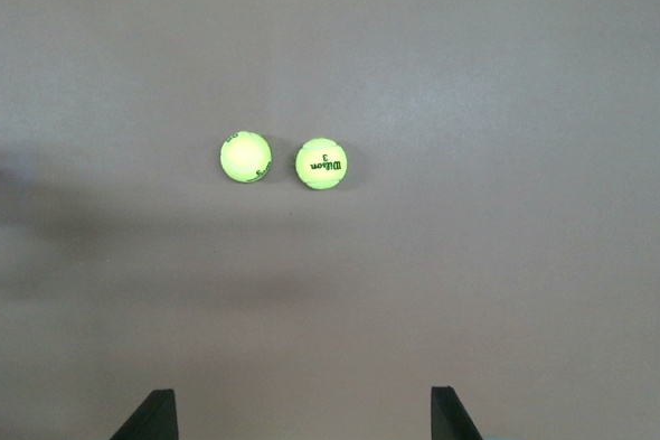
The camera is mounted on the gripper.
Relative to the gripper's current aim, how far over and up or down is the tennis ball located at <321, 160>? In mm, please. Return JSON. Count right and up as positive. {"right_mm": 1, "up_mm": 113}
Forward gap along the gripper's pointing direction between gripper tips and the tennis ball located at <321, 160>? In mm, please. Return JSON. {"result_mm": 409}
